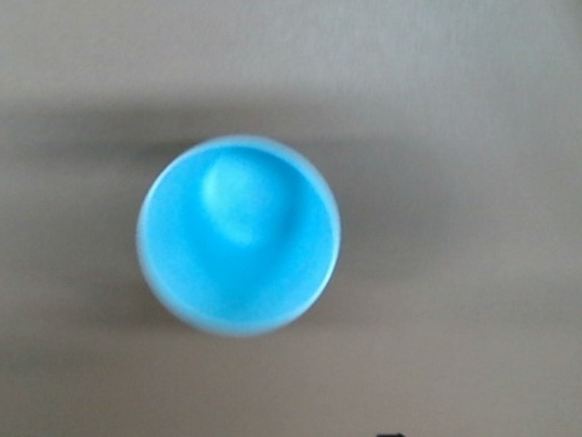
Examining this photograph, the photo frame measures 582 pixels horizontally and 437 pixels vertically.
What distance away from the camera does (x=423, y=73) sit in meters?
0.28

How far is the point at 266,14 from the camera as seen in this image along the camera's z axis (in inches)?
10.83

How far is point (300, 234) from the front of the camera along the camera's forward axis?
0.909 ft

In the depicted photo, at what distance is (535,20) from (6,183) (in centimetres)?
27.4

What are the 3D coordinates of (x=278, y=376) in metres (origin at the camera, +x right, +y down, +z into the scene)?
(-0.007, 0.089, 0.320)

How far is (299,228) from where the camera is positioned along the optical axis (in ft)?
0.91

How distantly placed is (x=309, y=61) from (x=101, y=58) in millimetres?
102

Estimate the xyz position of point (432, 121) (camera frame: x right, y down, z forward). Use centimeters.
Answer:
(6.9, -4.7, 28.8)

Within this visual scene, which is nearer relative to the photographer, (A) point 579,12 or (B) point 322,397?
(A) point 579,12

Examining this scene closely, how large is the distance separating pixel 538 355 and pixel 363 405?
9.8 centimetres

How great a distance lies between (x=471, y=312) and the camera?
1.023 feet

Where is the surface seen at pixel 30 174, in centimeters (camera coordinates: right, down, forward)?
(-13.7, -2.3, 29.3)

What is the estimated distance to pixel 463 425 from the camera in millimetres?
325

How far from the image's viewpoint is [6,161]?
0.29 m

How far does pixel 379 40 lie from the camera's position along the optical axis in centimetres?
27.8

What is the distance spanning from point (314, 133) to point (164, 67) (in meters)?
0.08

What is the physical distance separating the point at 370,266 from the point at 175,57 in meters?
0.14

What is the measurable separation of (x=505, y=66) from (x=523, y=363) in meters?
0.16

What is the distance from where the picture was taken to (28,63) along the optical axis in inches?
11.02
